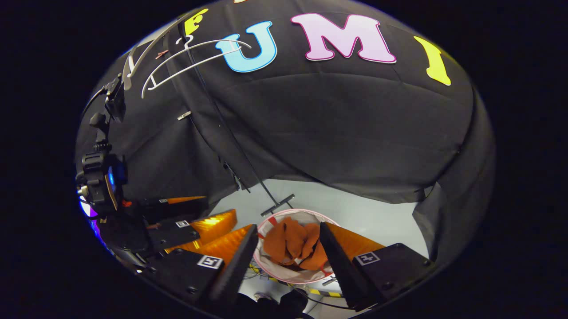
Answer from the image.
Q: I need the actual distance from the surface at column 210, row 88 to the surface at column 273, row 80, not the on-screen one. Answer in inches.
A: 17.0 in
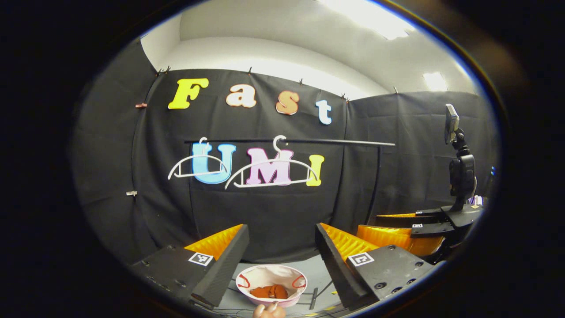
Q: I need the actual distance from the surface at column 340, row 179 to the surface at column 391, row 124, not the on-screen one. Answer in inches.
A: 32.3 in
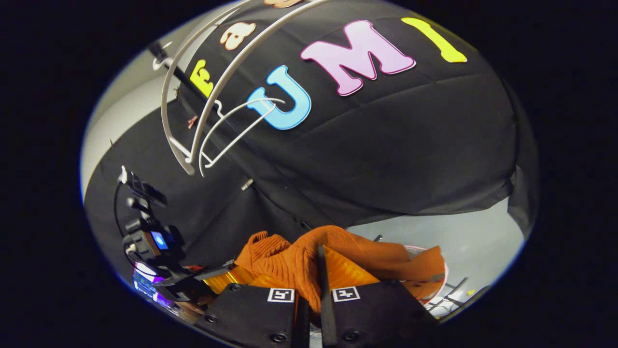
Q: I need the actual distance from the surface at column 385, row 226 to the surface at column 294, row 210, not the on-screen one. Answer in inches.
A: 30.9 in
